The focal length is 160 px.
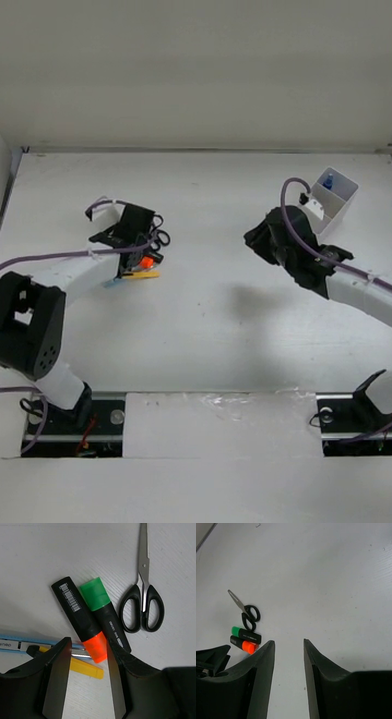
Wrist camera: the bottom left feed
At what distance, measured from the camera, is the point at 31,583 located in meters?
0.175

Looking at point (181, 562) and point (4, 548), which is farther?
point (181, 562)

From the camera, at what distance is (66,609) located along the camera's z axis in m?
0.177

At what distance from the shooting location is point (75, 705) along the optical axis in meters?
0.209

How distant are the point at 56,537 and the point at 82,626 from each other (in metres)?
0.102

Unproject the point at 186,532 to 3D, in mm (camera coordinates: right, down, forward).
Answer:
(118, -118, 216)

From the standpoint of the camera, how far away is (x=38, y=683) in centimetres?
6.5

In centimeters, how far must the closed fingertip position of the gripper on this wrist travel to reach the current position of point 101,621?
4.4

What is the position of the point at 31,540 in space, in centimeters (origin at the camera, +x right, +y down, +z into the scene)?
(-7.1, -8.6, 16.9)

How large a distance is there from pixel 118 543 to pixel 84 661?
0.152 m

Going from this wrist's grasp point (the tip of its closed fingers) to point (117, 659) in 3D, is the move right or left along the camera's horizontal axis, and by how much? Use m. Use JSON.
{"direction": "right", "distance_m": 0.020}

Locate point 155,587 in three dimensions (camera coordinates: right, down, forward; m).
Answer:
(0.077, -0.044, 0.215)

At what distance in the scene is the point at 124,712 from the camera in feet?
0.243

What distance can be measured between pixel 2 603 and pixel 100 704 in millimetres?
180

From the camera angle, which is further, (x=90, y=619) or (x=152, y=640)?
(x=152, y=640)

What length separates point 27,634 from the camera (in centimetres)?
18.1

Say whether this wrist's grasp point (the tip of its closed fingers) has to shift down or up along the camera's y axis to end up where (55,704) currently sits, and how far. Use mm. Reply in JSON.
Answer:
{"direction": "down", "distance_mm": 31}

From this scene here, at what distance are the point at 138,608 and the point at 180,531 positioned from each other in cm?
11.9

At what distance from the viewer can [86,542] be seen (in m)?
0.184

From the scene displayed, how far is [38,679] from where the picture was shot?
65 mm

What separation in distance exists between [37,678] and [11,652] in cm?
13.8

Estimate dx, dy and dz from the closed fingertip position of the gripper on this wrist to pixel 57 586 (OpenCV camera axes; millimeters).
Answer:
(-35, -56, 23)

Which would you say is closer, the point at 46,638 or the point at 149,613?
the point at 46,638

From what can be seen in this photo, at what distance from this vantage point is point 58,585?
0.172 metres

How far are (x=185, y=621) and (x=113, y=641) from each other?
0.159 m
